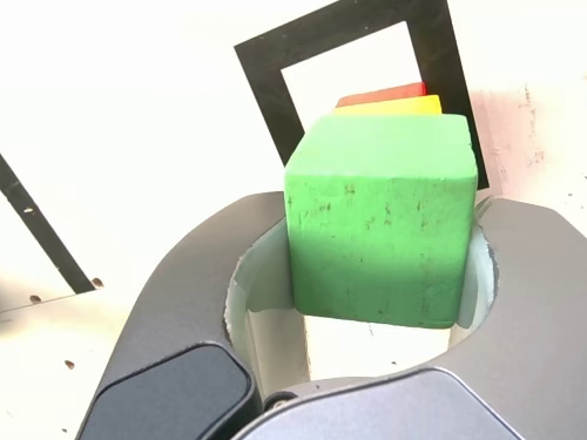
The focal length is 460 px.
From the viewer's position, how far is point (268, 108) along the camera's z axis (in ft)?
0.775

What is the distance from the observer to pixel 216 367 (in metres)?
0.070

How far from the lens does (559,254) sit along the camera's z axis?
0.081 m

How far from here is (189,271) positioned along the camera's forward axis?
9.0 cm

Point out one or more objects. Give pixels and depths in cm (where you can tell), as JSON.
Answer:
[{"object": "yellow cube", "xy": [390, 106]}, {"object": "strip", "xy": [8, 187], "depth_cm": 30.0}, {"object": "green cube", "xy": [383, 222], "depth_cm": 9.3}]

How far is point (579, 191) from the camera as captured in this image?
22.0 centimetres

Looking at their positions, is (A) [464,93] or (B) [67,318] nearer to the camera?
(A) [464,93]

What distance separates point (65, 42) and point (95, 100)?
3.1 cm

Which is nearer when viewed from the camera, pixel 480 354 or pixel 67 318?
pixel 480 354

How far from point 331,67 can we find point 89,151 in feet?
0.498

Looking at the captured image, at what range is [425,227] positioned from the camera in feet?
0.300

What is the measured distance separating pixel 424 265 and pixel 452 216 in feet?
0.040

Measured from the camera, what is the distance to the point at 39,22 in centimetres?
24.3

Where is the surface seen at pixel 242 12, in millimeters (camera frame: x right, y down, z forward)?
(-24, -97, 218)

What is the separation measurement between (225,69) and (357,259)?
165 mm

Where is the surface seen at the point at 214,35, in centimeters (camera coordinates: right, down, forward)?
(-3.8, -8.9, 22.5)

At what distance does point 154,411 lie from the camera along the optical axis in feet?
0.212

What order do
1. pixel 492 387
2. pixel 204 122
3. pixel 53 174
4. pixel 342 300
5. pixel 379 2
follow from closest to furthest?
pixel 492 387 < pixel 342 300 < pixel 379 2 < pixel 204 122 < pixel 53 174
